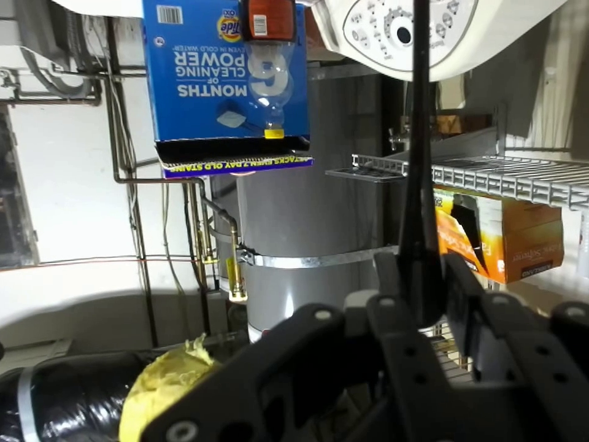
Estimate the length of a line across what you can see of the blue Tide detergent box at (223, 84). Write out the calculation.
Actual size ≈ 29.2 cm
Edges: (149, 89), (306, 80)
Apparent size = √((306 − 149)² + (89 − 80)²) = 157 px
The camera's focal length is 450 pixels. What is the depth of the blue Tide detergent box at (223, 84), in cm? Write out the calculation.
Depth = focal length × actual size / apparent size = 450 × 29.2 / 157 = 83.7 cm
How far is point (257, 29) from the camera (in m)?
0.798
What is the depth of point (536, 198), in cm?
49.2
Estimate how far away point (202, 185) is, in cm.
219.5
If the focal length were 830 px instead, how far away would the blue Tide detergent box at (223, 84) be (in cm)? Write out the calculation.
Depth = focal length × actual size / apparent size = 830 × 29.2 / 157 = 154.4 cm
